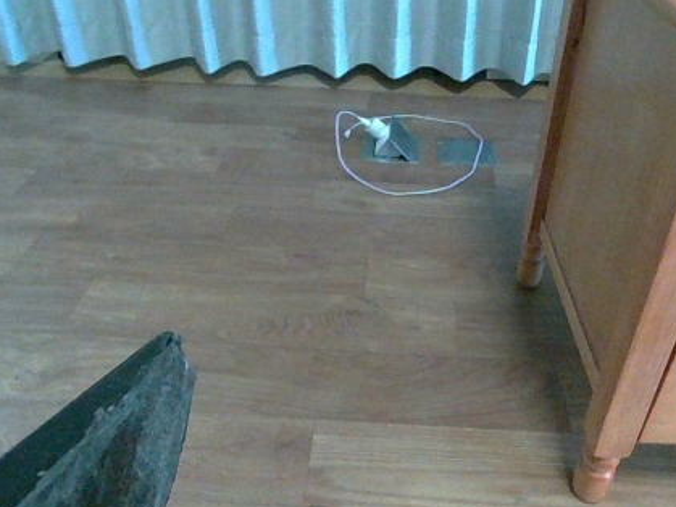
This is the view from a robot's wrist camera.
**Question:** What's the range from the camera to pixel 57,86, in m?
**Answer:** 1.61 m.

**Question:** What's the range from the camera to pixel 323,99, in m?
**Answer:** 1.54 m.

**Question:** What's the range from the camera to pixel 400,52, in m?
**Answer:** 1.54 m.

**Question:** What's the range from the camera to pixel 270,28, in m?
**Answer:** 1.53 m.

**Question:** What's the range from the camera to pixel 360,377, in m?
**Answer:** 0.83 m.

**Question:** What's the range from the camera to pixel 15,364, in m?
**Answer:** 0.86 m.

